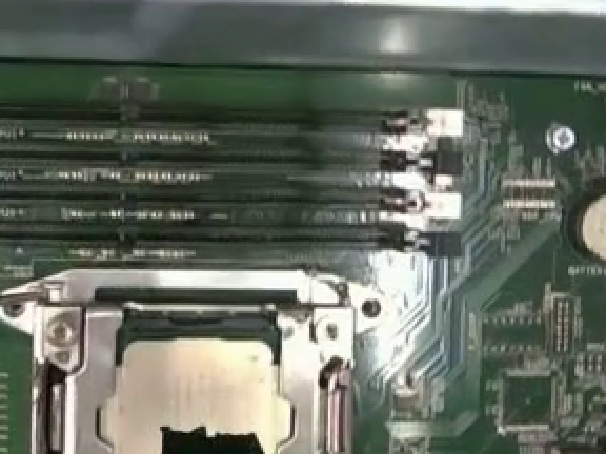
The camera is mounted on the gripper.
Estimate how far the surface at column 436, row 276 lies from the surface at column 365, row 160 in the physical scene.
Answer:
Approx. 3.8 centimeters
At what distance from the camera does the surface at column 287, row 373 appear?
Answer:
Approx. 22.4 centimeters
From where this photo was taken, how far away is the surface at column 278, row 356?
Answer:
Approx. 22.3 centimeters
